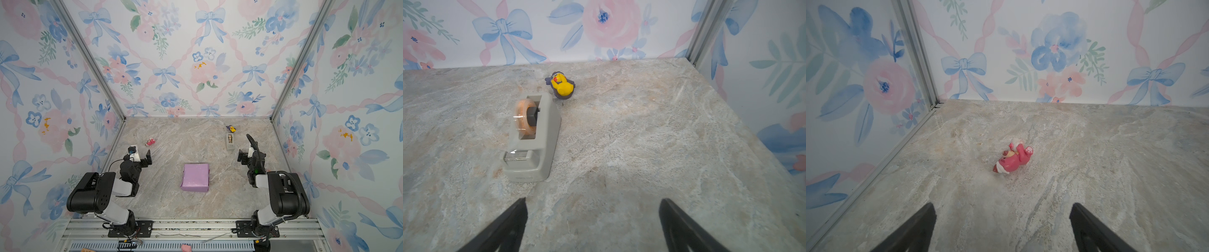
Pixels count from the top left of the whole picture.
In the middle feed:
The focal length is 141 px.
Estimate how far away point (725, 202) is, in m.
0.163
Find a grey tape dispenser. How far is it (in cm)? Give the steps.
Position in the image: (531, 140)
Edges: (521, 182), (542, 92)
Apparent size = sqrt((542 - 521)^2 + (182 - 92)^2) = 92 px
True size ≈ 12.2 cm
Distance = focal length * true size / apparent size = 141 * 12.2 / 92 = 18.7 cm
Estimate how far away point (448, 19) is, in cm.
34.5
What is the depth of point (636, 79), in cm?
32.5
